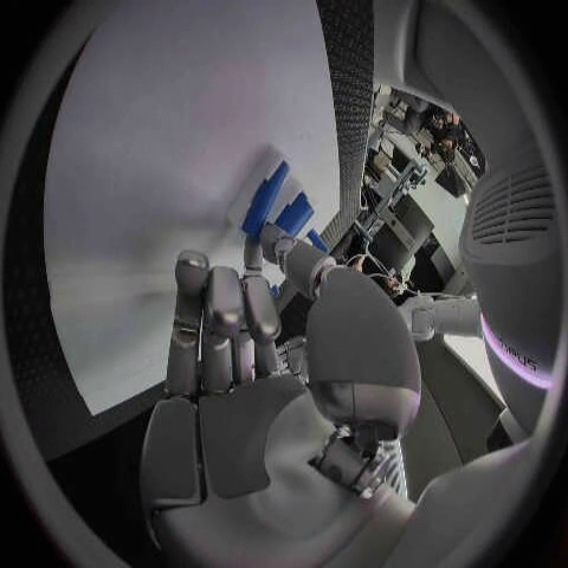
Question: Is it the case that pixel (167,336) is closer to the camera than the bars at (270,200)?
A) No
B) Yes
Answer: A

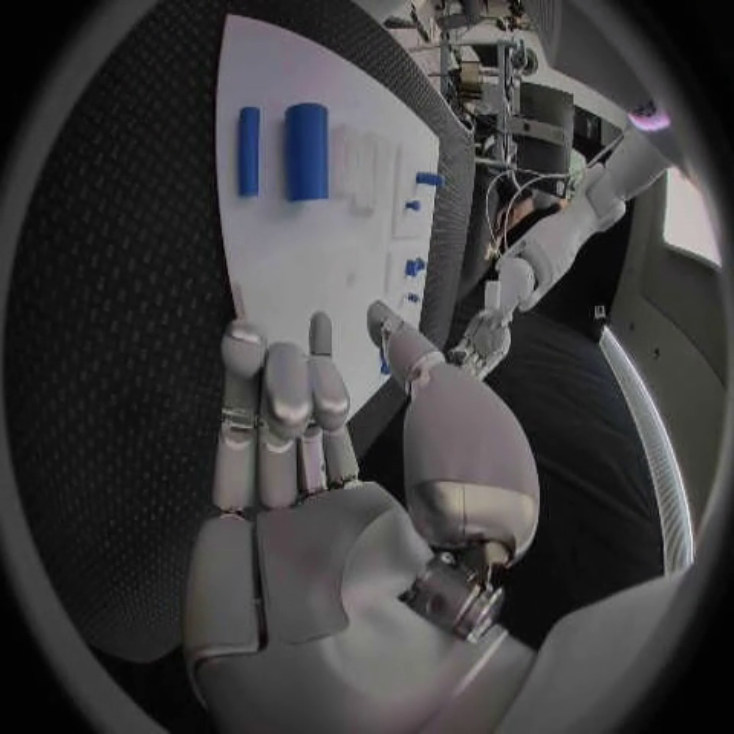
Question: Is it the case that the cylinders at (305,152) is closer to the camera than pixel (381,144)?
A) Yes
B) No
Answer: A

